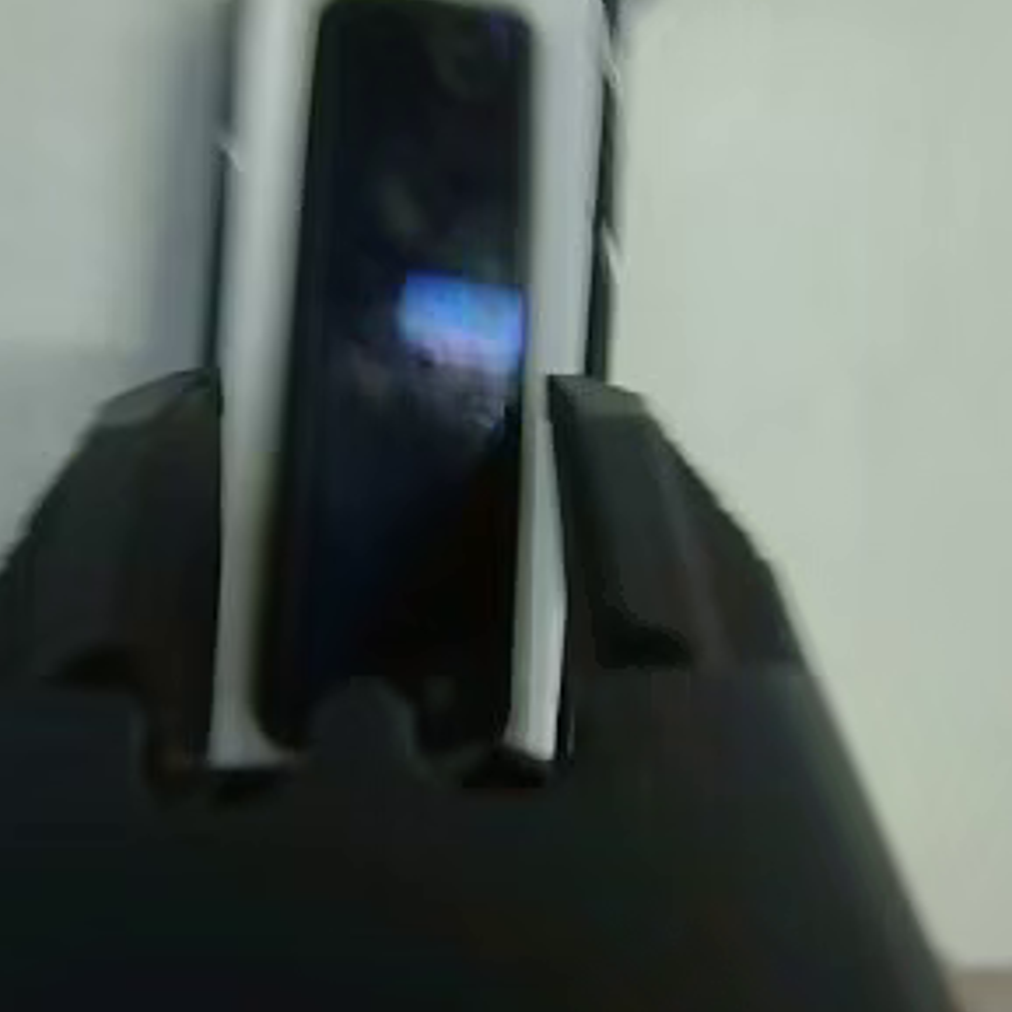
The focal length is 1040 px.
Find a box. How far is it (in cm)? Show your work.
Location: (271, 152)
Edges: (204, 333), (595, 358)
Size in pixels = √((595 − 204)² + (358 − 333)²) = 392 px
Physical size ≈ 4.7 cm
Distance from the camera = focal length × physical size ÷ size in pixels = 1040 × 4.7 ÷ 392 = 12.5 cm
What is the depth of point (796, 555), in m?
0.158
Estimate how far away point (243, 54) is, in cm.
12.1
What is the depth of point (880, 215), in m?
0.163
